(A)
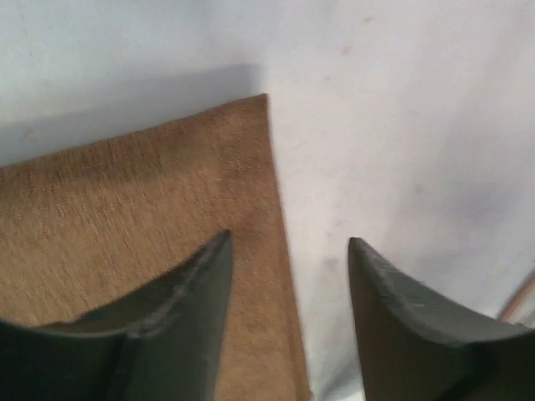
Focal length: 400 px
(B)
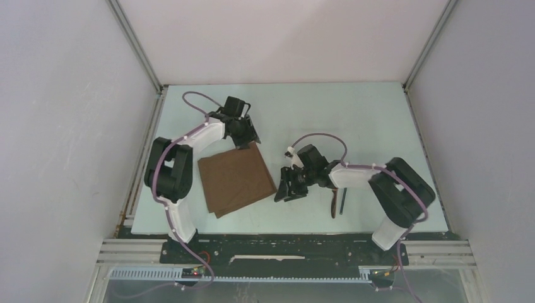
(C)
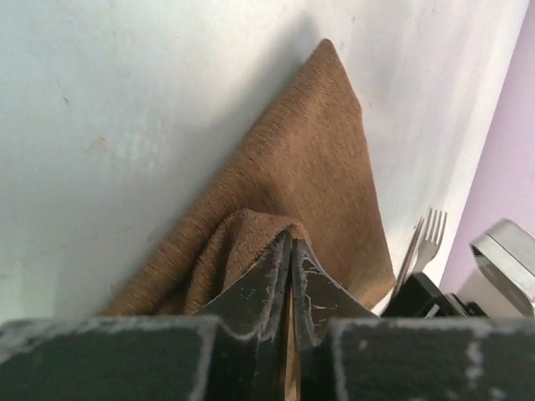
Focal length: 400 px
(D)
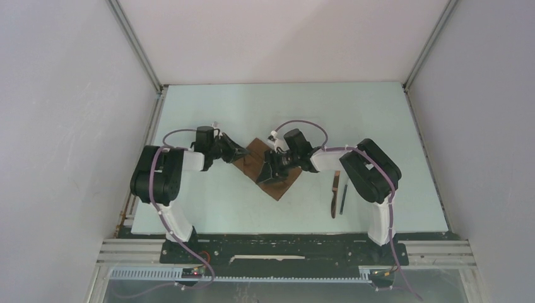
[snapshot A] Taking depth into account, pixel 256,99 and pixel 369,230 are 12.2 centimeters apart.
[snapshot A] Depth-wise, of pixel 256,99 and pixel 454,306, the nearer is pixel 454,306.
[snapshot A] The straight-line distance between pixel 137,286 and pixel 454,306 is 14.7 centimeters.
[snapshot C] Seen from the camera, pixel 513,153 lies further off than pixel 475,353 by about 68.6 centimeters.
